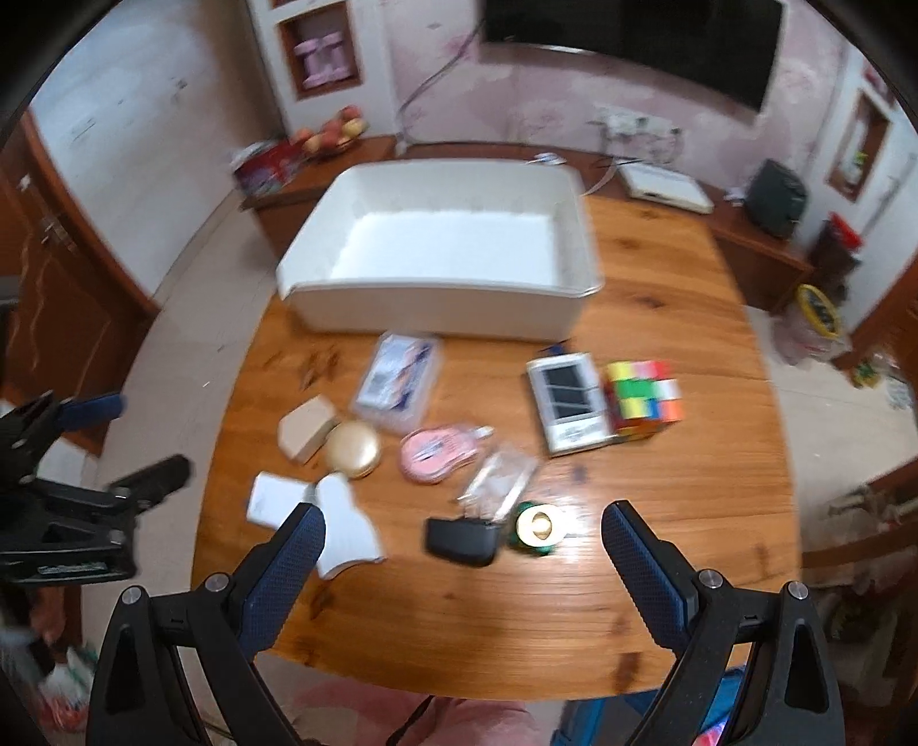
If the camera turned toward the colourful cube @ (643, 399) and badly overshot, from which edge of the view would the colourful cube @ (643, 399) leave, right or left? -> left
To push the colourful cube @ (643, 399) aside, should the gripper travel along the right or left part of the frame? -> right
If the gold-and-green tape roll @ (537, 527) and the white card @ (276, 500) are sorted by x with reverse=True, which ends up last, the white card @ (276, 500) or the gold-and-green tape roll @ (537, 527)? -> the white card
